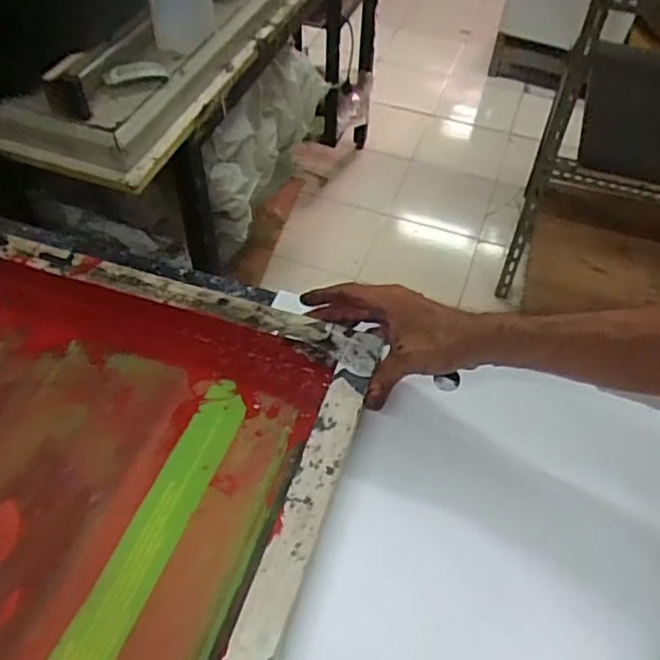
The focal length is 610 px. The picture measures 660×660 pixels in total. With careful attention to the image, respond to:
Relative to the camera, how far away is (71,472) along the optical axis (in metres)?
0.51

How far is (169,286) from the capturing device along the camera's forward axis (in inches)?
23.02

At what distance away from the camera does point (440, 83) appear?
8.303ft

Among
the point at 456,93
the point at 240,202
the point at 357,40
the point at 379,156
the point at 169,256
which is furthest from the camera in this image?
the point at 456,93

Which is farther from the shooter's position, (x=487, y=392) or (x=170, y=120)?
(x=170, y=120)

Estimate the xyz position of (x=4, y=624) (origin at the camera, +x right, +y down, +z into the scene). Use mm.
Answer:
(-235, 212, 443)

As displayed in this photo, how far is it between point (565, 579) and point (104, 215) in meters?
1.12

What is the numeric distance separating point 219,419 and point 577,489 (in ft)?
1.06

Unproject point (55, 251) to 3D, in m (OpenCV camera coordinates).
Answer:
(-0.272, -0.077, 0.606)

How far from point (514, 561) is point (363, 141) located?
1.62 meters

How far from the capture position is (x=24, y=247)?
0.60 m

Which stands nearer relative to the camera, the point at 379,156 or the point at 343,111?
the point at 343,111

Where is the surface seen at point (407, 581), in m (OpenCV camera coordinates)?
(0.061, 0.198, 0.483)

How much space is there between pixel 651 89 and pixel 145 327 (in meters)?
1.31

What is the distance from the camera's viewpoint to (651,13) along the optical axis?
1.17m

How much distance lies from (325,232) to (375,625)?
1458 mm

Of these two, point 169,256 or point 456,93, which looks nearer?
point 169,256

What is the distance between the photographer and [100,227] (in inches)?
51.54

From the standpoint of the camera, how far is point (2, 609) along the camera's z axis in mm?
447

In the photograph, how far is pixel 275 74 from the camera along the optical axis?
1202 millimetres

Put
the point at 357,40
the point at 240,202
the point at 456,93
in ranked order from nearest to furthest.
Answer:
the point at 240,202
the point at 357,40
the point at 456,93

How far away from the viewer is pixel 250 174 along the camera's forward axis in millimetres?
1221

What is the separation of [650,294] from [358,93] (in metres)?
0.96
